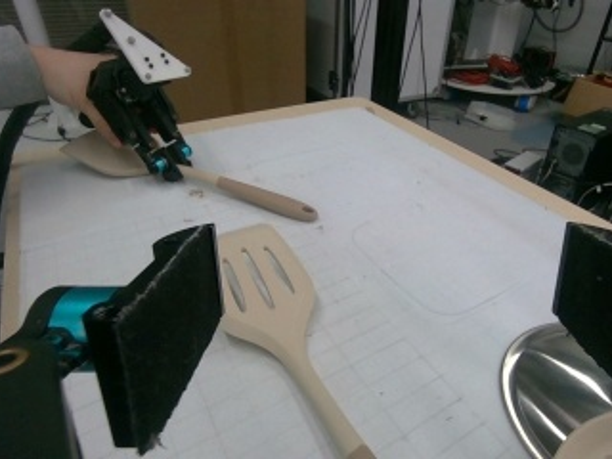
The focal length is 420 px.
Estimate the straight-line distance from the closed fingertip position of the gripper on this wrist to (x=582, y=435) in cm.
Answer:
17.4

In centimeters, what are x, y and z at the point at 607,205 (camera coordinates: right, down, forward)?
(116.3, -9.2, 149.5)

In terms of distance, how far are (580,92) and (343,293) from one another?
2.556m

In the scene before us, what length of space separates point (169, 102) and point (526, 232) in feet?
1.402

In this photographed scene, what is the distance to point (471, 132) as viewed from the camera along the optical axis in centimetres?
230.4

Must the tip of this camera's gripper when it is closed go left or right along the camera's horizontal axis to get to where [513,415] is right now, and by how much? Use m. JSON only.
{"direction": "right", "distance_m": 0.110}

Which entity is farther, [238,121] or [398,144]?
[238,121]

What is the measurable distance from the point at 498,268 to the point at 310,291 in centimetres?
18.0

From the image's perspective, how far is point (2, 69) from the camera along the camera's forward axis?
0.436 meters

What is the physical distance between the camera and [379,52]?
1444 mm

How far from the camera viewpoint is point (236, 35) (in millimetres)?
1823

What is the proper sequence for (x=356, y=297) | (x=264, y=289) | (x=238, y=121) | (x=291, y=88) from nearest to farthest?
(x=264, y=289)
(x=356, y=297)
(x=238, y=121)
(x=291, y=88)

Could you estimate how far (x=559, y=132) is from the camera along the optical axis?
1475mm

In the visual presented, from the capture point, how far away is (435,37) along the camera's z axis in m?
2.259

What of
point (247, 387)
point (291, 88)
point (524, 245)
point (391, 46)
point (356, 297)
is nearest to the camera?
point (247, 387)

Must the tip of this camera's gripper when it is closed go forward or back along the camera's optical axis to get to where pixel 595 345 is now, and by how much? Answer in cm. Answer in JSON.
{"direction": "back", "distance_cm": 2.9}

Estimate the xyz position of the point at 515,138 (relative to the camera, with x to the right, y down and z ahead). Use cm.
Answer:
(118.0, -51.2, 223.3)

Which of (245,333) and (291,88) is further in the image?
(291,88)

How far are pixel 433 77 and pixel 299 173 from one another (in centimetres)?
217.8

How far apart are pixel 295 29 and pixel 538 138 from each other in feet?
4.766

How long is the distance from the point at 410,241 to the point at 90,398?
287 millimetres

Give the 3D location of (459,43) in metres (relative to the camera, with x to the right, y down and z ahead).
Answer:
(1.077, -1.304, 2.802)

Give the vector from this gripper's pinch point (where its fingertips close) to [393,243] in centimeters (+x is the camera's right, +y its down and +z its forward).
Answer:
(6.6, 0.8, 29.1)

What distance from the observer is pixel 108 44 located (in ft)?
1.496

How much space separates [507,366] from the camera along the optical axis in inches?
10.92

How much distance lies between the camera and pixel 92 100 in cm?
45.8

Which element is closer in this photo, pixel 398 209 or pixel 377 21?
pixel 398 209
